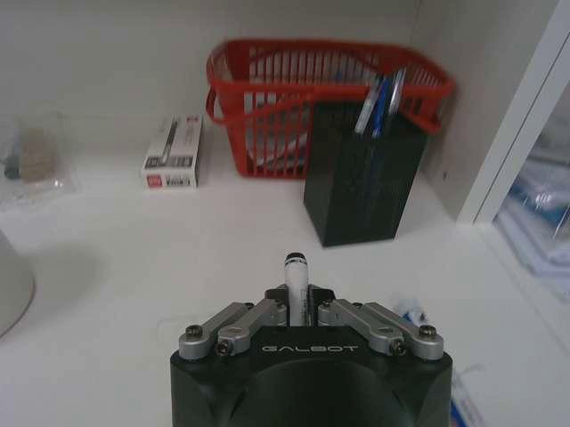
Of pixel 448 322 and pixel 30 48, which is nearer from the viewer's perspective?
pixel 448 322

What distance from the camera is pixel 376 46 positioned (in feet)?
1.490

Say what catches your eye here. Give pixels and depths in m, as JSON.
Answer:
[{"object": "red basket", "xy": [258, 116], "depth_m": 0.327}, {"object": "pen holder", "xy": [367, 187], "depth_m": 0.281}]

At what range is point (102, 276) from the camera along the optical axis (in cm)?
28.0

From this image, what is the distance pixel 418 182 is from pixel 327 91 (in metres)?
0.174

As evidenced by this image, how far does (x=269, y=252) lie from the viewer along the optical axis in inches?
12.19

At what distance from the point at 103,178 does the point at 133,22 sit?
20.7 cm

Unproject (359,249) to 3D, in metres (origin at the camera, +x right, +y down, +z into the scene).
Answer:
(0.071, 0.030, 0.317)

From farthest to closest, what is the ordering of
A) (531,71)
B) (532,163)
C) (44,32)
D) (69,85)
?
(69,85) > (44,32) > (532,163) > (531,71)

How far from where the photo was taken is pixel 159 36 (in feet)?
1.465

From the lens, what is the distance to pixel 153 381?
0.707 ft

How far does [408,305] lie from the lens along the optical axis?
0.269 m

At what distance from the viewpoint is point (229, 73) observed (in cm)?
43.5

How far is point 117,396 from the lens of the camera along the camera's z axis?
208 mm

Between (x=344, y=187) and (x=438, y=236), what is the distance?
12.5 centimetres

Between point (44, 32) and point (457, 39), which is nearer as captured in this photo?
point (457, 39)

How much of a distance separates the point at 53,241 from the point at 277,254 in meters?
0.201

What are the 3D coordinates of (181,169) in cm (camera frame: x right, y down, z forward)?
(-10.5, -4.9, 36.9)
